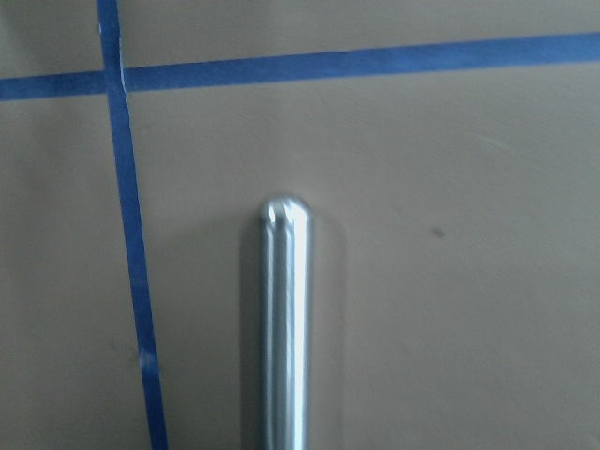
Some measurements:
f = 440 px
Query: The point at (112, 262) closer than the point at (576, 307)? Answer yes or no.
Result: no
Query: What distance is the point at (437, 58) from the camera at? In centimeters, please.
Result: 16 centimeters
Query: Where along the depth axis is the point at (152, 325), counting from the camera? In centimeters, please.
Result: 21 centimeters
Query: From the camera, how far is the point at (426, 106)? In centimeters, please.
Result: 17 centimeters
